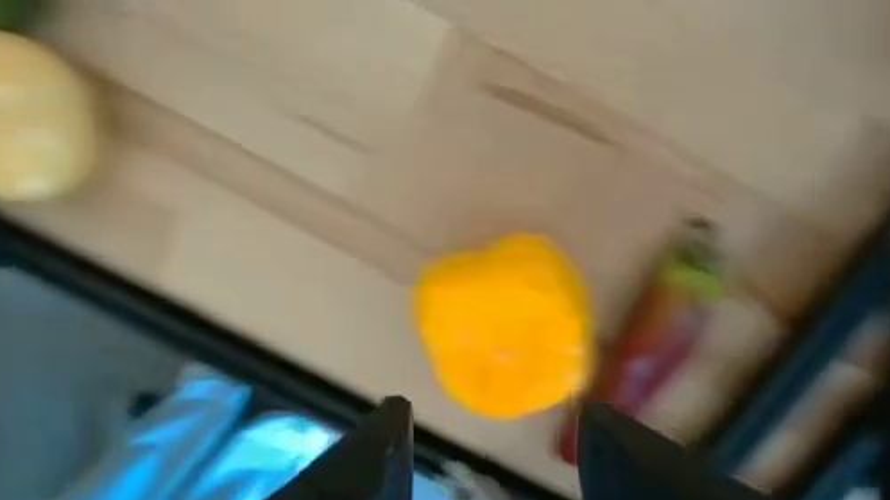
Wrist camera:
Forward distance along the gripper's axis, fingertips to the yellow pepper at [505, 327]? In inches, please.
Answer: 4.2 in forward.
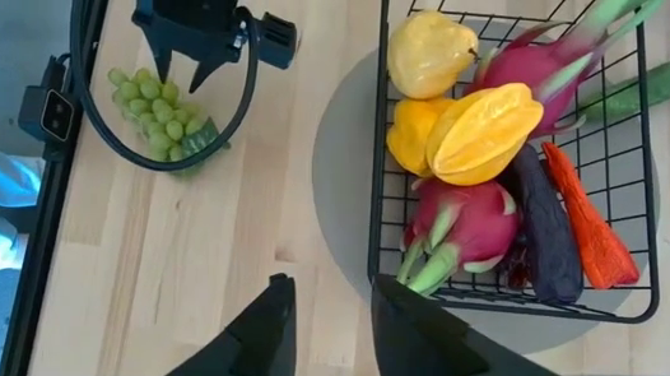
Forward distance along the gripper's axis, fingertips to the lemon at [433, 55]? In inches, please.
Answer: 12.1 in forward.
